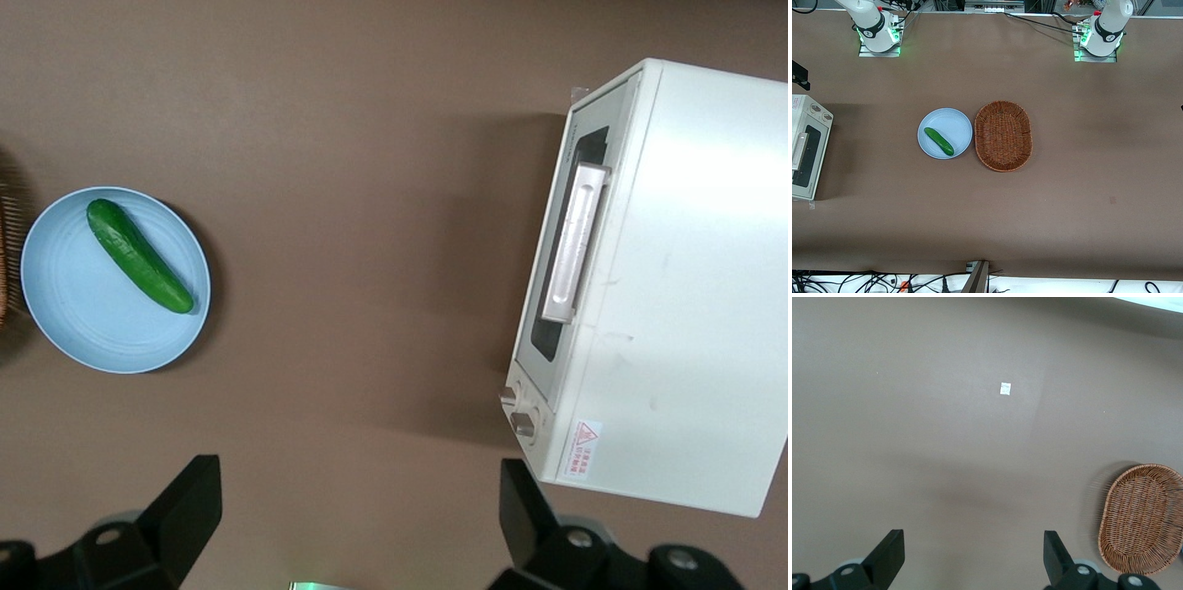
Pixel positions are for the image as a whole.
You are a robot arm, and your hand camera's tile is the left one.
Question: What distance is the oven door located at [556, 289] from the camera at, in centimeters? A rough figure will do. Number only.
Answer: 40

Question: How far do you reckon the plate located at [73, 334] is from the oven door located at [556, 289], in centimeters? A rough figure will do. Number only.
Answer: 57

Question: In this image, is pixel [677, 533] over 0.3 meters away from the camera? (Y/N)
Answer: Y.

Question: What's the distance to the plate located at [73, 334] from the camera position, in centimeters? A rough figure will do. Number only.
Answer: 59

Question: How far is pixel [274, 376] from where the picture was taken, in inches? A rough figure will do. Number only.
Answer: 24

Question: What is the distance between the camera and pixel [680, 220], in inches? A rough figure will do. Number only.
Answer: 15

